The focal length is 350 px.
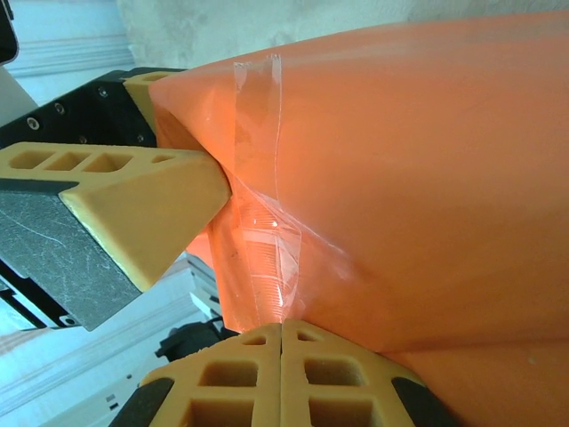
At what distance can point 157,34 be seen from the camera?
469 millimetres

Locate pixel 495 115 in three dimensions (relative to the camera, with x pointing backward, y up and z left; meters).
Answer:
(-0.052, 0.015, -0.032)

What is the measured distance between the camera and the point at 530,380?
5.1 cm

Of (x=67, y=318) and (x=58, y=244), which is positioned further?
(x=67, y=318)

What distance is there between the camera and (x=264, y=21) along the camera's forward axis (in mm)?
290

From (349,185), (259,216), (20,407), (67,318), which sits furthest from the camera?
(20,407)

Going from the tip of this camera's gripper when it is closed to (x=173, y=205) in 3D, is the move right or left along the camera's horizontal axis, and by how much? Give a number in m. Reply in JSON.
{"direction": "left", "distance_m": 0.030}

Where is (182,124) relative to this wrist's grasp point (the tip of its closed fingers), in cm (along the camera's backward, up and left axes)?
(-1.3, 6.0, 3.1)

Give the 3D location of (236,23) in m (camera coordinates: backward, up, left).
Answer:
(-0.321, 0.173, 0.042)

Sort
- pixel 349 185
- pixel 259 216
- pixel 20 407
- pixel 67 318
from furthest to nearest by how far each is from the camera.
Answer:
pixel 20 407, pixel 67 318, pixel 259 216, pixel 349 185

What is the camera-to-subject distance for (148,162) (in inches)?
3.68

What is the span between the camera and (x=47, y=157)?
3.95 inches

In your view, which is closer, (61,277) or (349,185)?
(349,185)

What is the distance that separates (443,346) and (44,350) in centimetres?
76.1

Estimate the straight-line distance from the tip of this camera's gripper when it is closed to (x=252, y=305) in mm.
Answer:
16

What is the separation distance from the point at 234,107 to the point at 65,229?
0.172 feet

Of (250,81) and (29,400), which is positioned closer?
(250,81)

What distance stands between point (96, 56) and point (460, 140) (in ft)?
2.24

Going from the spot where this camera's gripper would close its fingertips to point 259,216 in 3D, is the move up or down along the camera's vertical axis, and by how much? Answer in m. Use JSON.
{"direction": "up", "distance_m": 0.033}

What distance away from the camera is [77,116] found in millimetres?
153

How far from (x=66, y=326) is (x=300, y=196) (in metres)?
0.10

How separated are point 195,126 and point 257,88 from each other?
0.03 meters

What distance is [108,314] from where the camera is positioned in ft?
0.35

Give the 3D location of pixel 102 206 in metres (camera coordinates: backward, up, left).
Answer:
(-0.084, 0.001, 0.043)

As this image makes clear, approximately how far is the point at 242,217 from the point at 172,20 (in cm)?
41.7

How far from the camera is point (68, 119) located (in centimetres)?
14.8

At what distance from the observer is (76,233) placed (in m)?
0.09
